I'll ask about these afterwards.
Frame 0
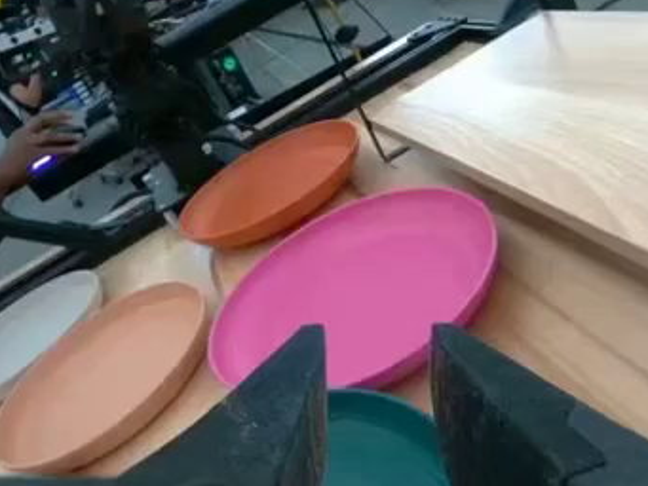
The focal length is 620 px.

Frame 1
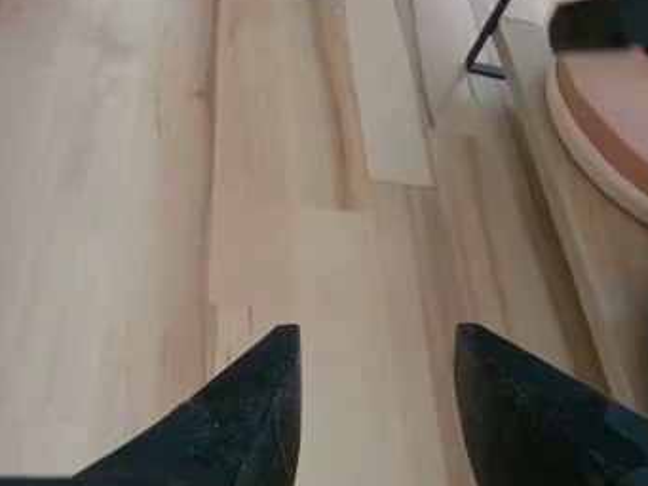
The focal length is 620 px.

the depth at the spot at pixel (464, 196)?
38.3 centimetres.
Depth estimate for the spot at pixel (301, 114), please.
38.3 centimetres.
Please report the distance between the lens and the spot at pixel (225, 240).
31.8 centimetres.
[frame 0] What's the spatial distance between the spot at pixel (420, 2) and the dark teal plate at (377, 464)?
459.6 centimetres.
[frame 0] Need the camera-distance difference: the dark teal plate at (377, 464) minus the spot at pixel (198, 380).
-13.4 centimetres.
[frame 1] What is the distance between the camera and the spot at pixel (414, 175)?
38.1 centimetres.
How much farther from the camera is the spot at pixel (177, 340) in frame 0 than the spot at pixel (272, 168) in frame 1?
12.5 centimetres.
